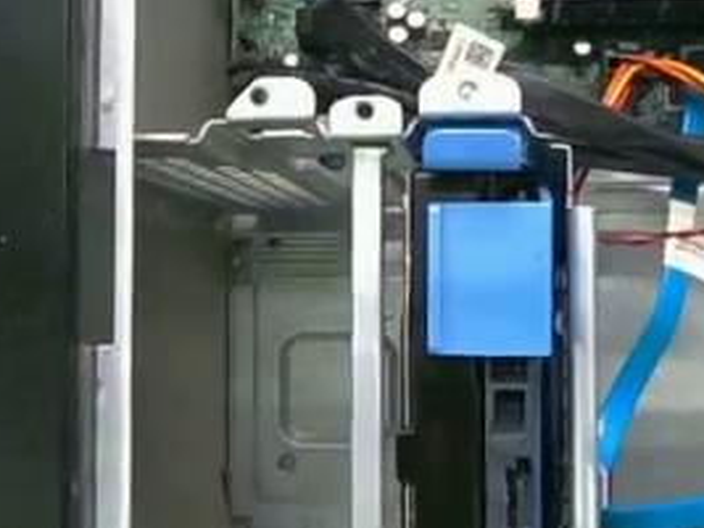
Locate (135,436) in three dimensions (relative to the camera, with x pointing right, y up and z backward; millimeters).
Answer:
(-48, -39, -240)

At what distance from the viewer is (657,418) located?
32.5 centimetres

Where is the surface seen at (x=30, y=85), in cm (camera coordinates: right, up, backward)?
(-5.0, 2.8, -17.1)

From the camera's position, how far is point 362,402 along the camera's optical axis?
0.181m

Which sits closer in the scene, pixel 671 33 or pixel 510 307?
pixel 510 307

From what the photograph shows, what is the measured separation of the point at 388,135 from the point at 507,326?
1.49 inches

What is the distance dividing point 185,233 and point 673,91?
0.460 ft

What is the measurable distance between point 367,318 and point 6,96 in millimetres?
68

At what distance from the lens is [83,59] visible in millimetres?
174

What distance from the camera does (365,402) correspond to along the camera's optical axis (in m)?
0.181

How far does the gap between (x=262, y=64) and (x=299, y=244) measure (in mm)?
61

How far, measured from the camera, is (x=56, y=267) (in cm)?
17.0

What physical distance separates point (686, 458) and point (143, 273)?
0.591 feet

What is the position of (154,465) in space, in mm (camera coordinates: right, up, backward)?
(-46, -48, -253)

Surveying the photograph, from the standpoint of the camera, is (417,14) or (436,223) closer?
(436,223)

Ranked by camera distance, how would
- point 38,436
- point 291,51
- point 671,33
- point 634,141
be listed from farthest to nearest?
point 291,51 > point 671,33 > point 634,141 > point 38,436

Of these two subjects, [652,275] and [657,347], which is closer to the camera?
[657,347]

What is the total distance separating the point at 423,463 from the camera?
182mm

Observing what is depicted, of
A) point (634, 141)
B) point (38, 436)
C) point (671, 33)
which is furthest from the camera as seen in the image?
point (671, 33)

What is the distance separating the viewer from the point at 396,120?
178 mm

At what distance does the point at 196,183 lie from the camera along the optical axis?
26.3 cm

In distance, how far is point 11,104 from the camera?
0.562 ft
